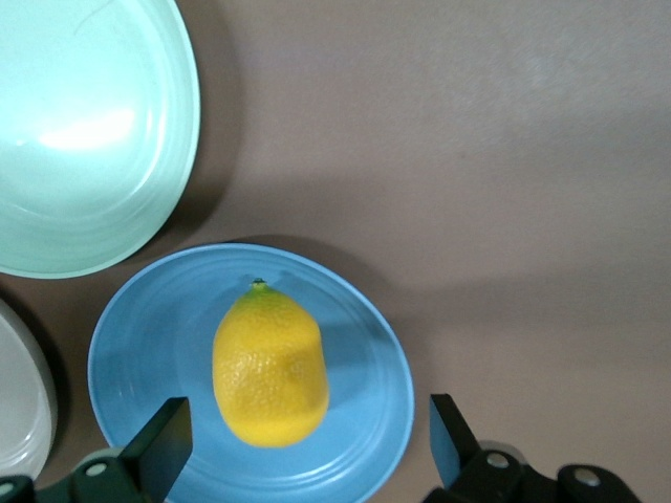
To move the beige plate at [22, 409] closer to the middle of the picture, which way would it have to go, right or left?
right
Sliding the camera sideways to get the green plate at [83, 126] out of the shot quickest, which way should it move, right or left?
right
